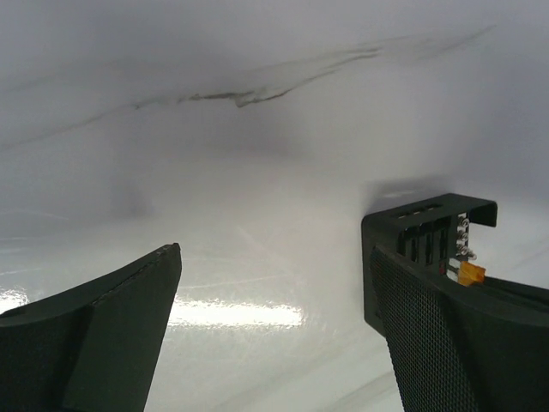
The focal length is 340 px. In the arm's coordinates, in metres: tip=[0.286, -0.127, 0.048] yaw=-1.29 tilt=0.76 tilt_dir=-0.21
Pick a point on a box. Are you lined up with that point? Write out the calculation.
Box: at (425, 226)
Going straight down, the gripper lands at: (233, 225)
Offset right in the image ≈ 0.112 m
Offset up in the image ≈ -0.006 m
Image right, in the arm's axes = (cos(yaw), sin(yaw)) = (cos(-1.29), sin(-1.29)) = (0.277, -0.961)
Image up, in the arm's axes = (-sin(yaw), cos(yaw)) = (0.961, 0.277)
Move = offset right · image right + offset up · image up = 0.112 · (0.277, -0.961) + (-0.006) · (0.961, 0.277) = (0.025, -0.109) m
Goal = tip + move = (0.286, -0.127) + (0.025, -0.109) = (0.311, -0.236) m
Length of the move = √(0.025² + (-0.109)²) = 0.112 m
Lined up (within 0.02 m)? 0.112 ≥ 0.02, so no
